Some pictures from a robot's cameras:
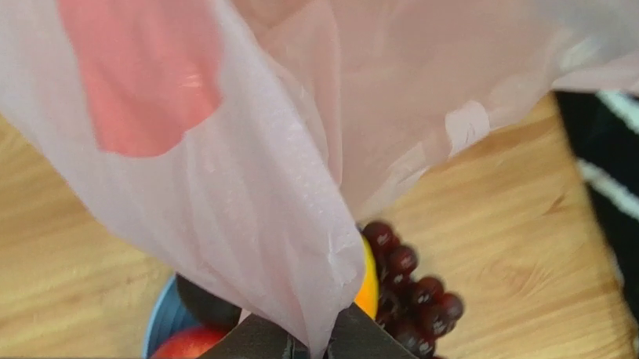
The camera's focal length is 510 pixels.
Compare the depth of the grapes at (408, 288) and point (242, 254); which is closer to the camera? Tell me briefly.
The nearer one is point (242, 254).

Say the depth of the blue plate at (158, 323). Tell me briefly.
I'd estimate 33.0 cm.

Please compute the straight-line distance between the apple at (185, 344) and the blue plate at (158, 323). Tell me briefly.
Somewhere around 5.1 cm.

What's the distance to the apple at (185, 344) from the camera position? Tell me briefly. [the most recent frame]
The apple at (185, 344) sits about 28.7 cm away.

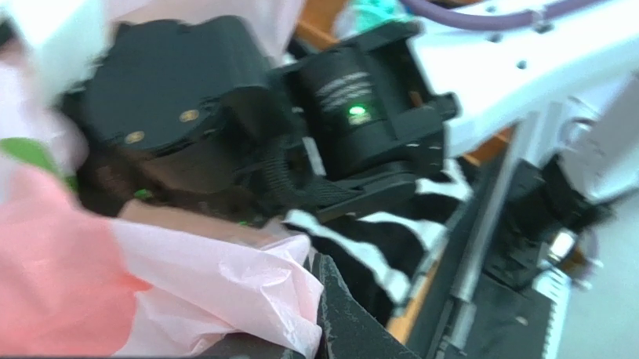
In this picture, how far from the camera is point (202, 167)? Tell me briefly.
Depth: 19.7 cm.

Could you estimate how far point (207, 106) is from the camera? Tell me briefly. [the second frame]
Its depth is about 17.9 cm.

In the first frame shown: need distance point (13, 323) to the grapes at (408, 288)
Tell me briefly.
Around 26.6 cm.

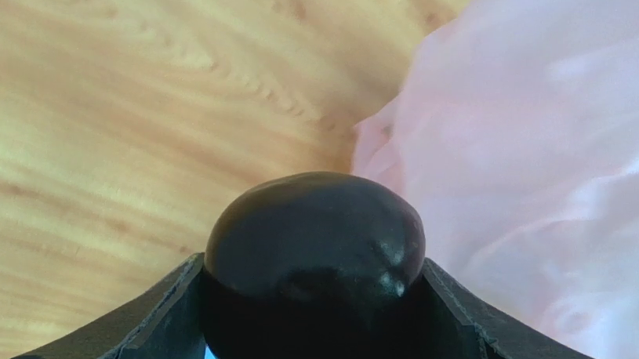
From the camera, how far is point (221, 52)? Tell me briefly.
Point (221, 52) sits about 35.0 cm away.

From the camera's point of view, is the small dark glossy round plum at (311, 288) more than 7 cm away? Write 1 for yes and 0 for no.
1

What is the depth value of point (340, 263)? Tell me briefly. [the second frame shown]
The camera is 48.2 cm from point (340, 263).

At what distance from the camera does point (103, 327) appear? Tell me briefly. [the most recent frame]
9.1 cm or so.

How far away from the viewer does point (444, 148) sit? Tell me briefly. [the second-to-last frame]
That's 24.8 cm.

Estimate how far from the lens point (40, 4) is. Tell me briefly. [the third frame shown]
Approximately 28.7 cm.

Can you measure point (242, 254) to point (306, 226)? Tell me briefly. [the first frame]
About 1.7 cm.

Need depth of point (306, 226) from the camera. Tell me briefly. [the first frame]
Approximately 10.9 cm.

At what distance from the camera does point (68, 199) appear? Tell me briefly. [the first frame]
About 35.0 cm from the camera.

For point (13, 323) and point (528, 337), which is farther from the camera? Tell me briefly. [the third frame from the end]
Point (528, 337) is the more distant one.

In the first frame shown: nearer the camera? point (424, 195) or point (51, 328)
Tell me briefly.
Point (51, 328) is nearer.

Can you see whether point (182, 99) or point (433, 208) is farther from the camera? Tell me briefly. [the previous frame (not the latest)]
Looks like point (433, 208).

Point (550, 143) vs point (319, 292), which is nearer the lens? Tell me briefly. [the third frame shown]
Point (319, 292).

